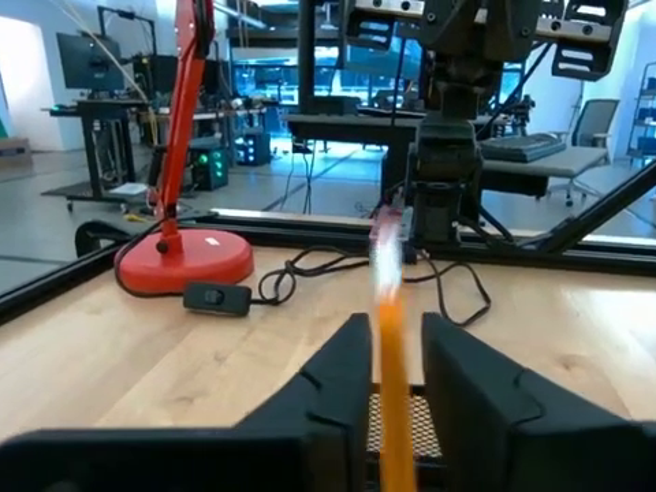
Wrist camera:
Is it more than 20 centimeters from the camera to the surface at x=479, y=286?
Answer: Yes
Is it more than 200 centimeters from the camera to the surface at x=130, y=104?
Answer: Yes
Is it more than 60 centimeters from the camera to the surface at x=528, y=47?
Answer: No
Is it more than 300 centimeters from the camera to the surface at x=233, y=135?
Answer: Yes
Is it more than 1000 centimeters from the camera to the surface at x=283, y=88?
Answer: No
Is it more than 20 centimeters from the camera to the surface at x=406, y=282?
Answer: Yes
